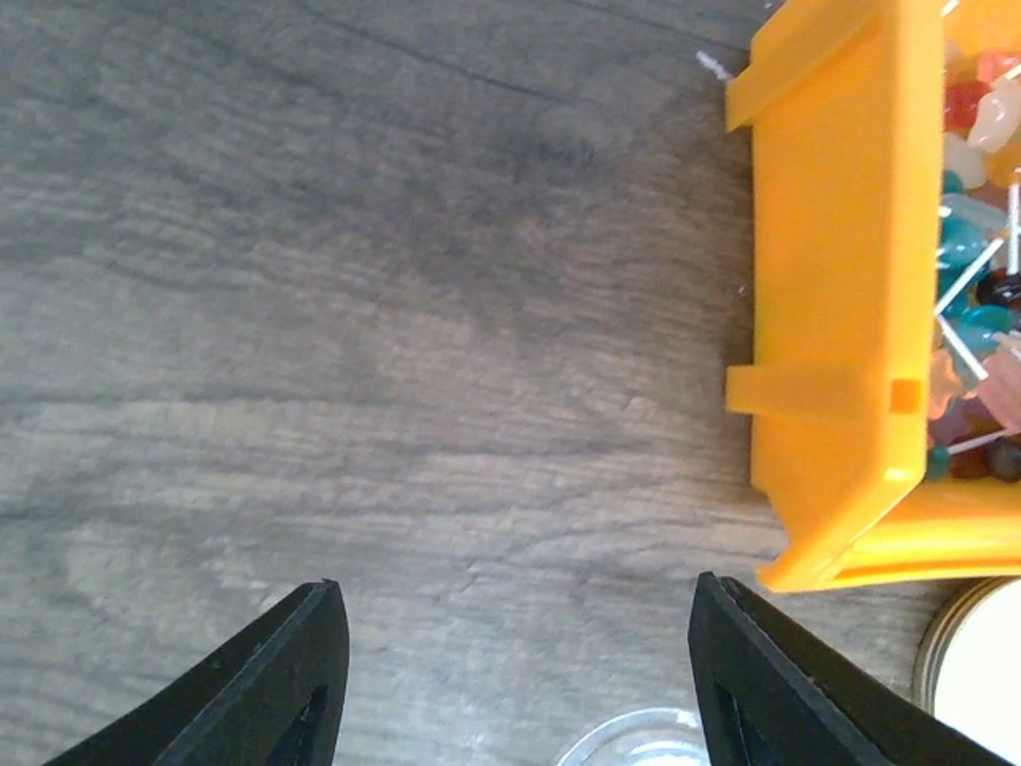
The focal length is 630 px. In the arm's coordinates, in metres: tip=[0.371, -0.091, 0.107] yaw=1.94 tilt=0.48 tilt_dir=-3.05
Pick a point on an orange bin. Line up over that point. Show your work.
Orange bin: at (838, 94)
Where the gripper would land: (477, 509)
Error right in the image ≈ 0.083 m
Error up in the image ≈ 0.105 m
Image right, in the arm's axes = (cos(yaw), sin(yaw)) = (cos(1.94), sin(1.94)) = (-0.361, 0.933)
Image up, in the arm's axes = (-sin(yaw), cos(yaw)) = (-0.933, -0.361)
Move = error right × image right + error up × image up = 0.083 × (-0.361, 0.933) + 0.105 × (-0.933, -0.361) = (-0.128, 0.040) m
Goal = tip + move = (0.371, -0.091) + (-0.128, 0.040) = (0.243, -0.051) m
Length of the move = √((-0.128)² + 0.040²) = 0.134 m
Lined up to begin with (within 0.02 m)? 0.134 ≥ 0.02, so no
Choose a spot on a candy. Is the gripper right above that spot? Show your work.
Candy: at (997, 120)
Where the gripper would land: (477, 509)
Error right in the image ≈ 0.166 m
Error up in the image ≈ 0.121 m
Image right, in the arm's axes = (cos(yaw), sin(yaw)) = (cos(1.94), sin(1.94)) = (-0.361, 0.933)
Image up, in the arm's axes = (-sin(yaw), cos(yaw)) = (-0.933, -0.361)
Move = error right × image right + error up × image up = 0.166 × (-0.361, 0.933) + 0.121 × (-0.933, -0.361) = (-0.173, 0.111) m
Goal = tip + move = (0.371, -0.091) + (-0.173, 0.111) = (0.198, 0.020) m
Length of the move = √((-0.173)² + 0.111²) = 0.206 m
Lined up (within 0.02 m)? 0.206 ≥ 0.02, so no
